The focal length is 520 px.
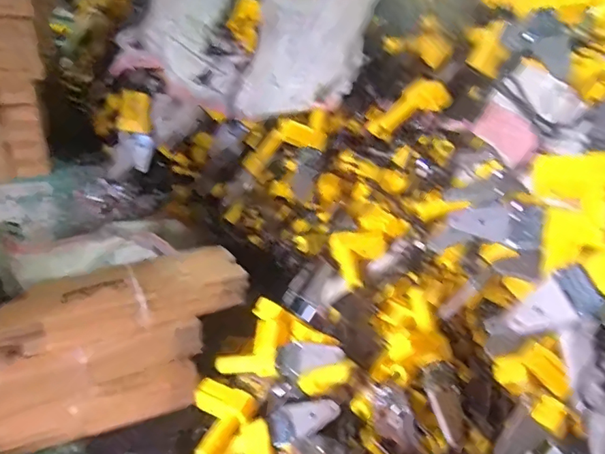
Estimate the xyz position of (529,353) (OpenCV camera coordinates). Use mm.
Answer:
(375, 209, 868)

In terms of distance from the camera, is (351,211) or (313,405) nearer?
(313,405)

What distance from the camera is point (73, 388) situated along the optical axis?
101.0 centimetres

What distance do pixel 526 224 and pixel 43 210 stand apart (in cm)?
168.8

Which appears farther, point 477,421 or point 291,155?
point 291,155

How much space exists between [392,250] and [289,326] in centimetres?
29.4

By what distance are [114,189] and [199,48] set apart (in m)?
0.592

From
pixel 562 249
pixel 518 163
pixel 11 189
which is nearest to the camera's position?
pixel 562 249

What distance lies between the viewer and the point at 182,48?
5.867 ft

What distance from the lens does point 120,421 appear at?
3.487ft

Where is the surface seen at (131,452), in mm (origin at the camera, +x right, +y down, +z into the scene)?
(-336, 443, 1029)

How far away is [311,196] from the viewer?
53.20 inches

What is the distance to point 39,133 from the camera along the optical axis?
208.3 centimetres

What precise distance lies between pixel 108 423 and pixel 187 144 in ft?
3.556

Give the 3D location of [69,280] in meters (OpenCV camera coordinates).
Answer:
(-0.495, 0.114, 1.117)

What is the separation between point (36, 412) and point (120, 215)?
2.831ft

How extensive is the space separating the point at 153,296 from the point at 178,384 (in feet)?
0.677

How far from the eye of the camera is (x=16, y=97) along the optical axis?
190.6cm

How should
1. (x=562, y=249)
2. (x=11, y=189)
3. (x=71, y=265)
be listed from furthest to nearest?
(x=11, y=189)
(x=71, y=265)
(x=562, y=249)

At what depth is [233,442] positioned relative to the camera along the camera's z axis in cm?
100.6

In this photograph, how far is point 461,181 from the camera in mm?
1056

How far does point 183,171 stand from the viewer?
195.3 centimetres

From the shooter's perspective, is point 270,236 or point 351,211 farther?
point 270,236
